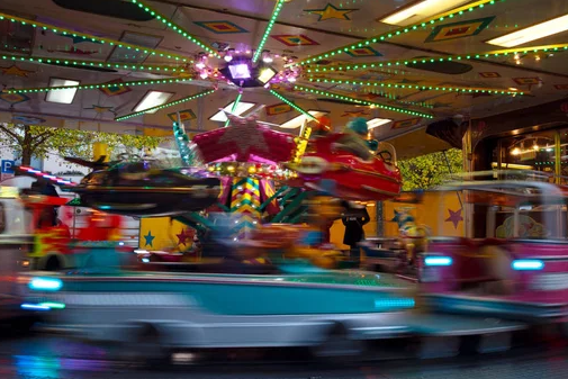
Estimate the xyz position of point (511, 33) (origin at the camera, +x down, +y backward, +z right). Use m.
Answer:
(-2.38, -8.20, 3.46)

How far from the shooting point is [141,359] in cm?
429

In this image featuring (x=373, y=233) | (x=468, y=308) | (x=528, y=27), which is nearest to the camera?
(x=468, y=308)

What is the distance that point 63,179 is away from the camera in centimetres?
646

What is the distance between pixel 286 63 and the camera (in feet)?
31.0

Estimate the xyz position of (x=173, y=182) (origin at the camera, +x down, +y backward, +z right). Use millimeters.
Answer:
(-57, -4499, -912)

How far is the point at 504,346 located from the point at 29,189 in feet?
17.8

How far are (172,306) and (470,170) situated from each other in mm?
11934

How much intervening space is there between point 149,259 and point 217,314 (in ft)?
7.16

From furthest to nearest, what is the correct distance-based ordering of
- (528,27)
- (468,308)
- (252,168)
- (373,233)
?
(373,233), (528,27), (252,168), (468,308)

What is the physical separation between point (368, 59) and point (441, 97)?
10.8 feet

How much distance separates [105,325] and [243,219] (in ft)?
5.60

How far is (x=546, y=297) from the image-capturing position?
4.58 meters

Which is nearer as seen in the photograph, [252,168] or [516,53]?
[252,168]

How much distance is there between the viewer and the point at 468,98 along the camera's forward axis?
1218 centimetres

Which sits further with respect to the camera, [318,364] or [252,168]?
[252,168]

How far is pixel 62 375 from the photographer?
3.89m

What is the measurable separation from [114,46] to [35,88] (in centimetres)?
318

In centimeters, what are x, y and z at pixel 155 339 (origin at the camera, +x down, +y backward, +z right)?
(110, -404, -95)

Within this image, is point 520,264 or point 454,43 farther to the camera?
point 454,43

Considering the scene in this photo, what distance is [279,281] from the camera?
3.94 m

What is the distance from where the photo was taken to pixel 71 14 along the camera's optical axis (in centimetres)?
777

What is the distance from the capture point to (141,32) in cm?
841
